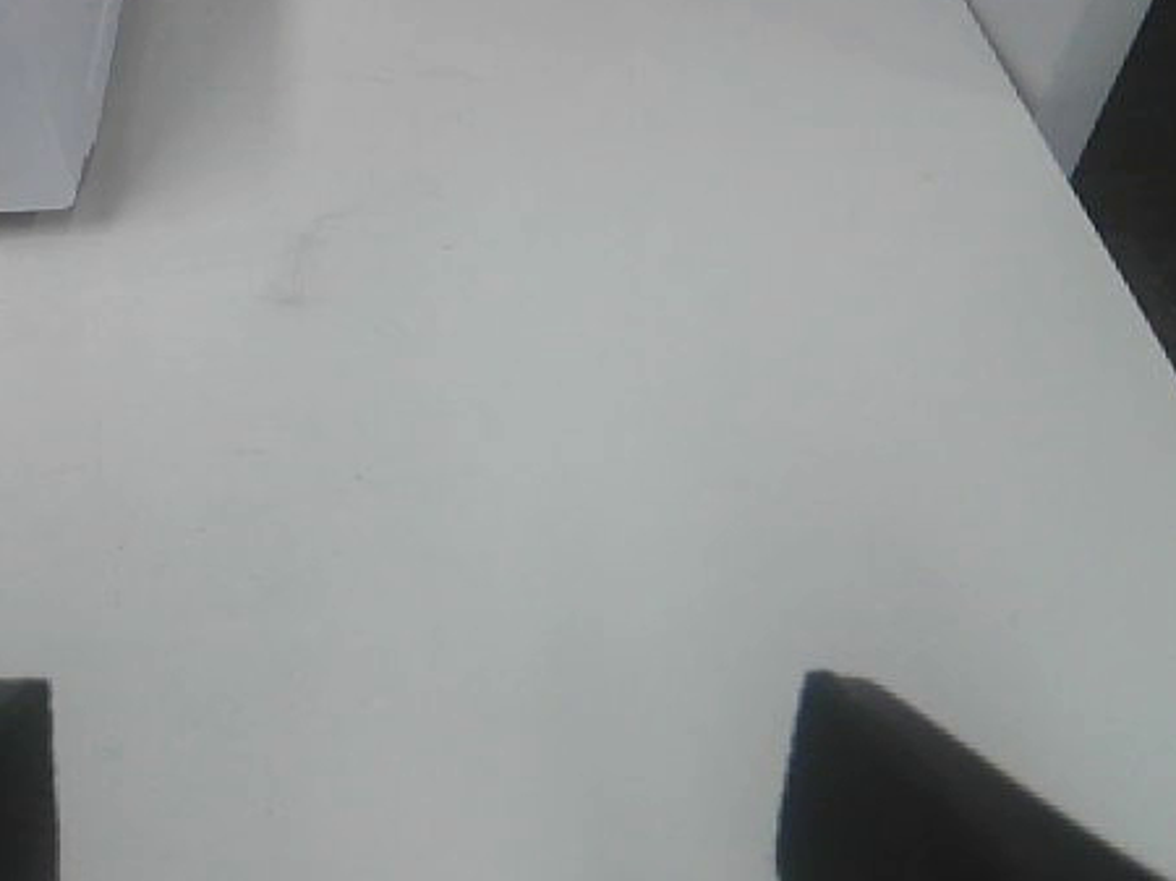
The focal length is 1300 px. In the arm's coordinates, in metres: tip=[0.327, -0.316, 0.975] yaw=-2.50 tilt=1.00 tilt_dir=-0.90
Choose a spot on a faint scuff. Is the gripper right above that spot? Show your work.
Faint scuff: pixel (294, 262)
Going straight down, the gripper lands: below the image
Offset right in the image ~ -0.051 m
Offset up in the image ~ 0.319 m
Image right, in the arm's axes = (cos(yaw), sin(yaw)) = (cos(-2.50), sin(-2.50)) = (-0.801, -0.598)
Image up, in the arm's axes = (-sin(yaw), cos(yaw)) = (0.598, -0.801)
Move = offset right * image right + offset up * image up = -0.051 * (-0.801, -0.598) + 0.319 * (0.598, -0.801) = (0.232, -0.225) m
Target = tip + move = (0.327, -0.316) + (0.232, -0.225) = (0.559, -0.541) m
Length of the move = sqrt(0.232**2 + (-0.225)**2) = 0.323 m
Lined up (within 0.02 m)? 0.323 >= 0.02, so no
